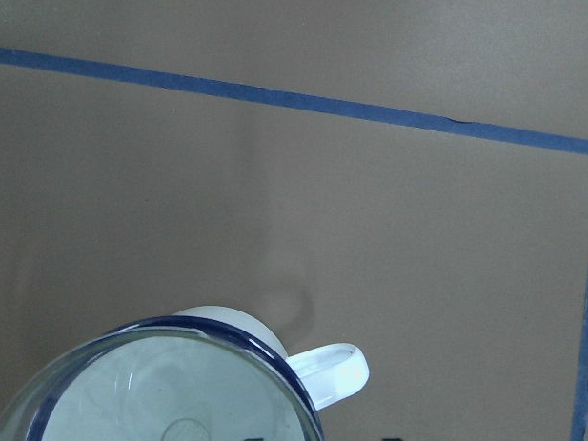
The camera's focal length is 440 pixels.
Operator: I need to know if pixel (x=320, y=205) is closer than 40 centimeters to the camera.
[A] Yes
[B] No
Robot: A
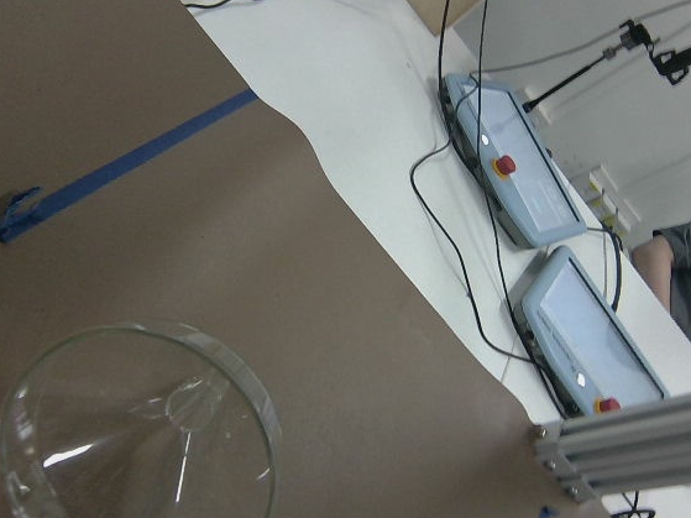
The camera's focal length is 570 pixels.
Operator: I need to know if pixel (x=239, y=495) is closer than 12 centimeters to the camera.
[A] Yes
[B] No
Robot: B
